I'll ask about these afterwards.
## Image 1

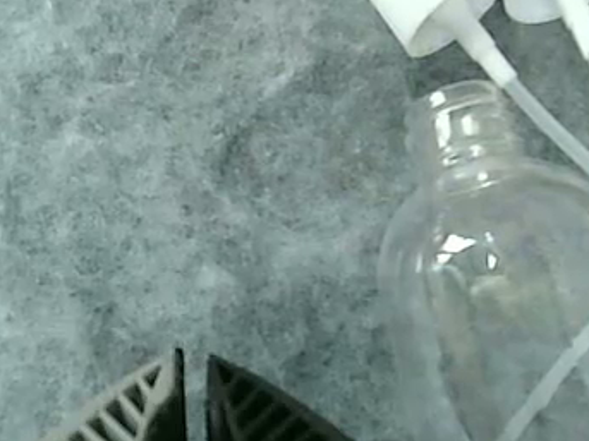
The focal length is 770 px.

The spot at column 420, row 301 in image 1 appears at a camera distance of 15 centimeters.
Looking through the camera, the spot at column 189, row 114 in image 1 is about 16 centimeters away.
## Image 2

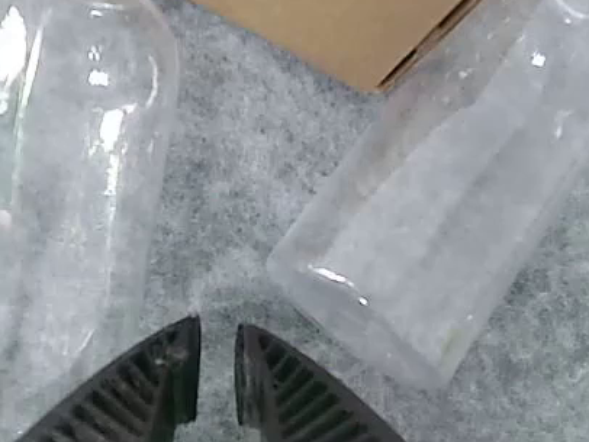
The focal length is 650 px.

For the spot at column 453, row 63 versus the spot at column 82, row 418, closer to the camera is the spot at column 82, row 418.
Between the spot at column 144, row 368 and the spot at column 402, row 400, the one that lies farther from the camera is the spot at column 402, row 400.
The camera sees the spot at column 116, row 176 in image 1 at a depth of 16 centimeters.
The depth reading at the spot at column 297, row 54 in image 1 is 17 centimeters.
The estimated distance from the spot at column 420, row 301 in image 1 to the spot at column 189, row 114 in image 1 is 6 centimeters.
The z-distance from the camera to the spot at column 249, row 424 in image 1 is 12 centimeters.
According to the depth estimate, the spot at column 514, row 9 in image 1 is 17 centimeters from the camera.
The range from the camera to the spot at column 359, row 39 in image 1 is 17 centimeters.
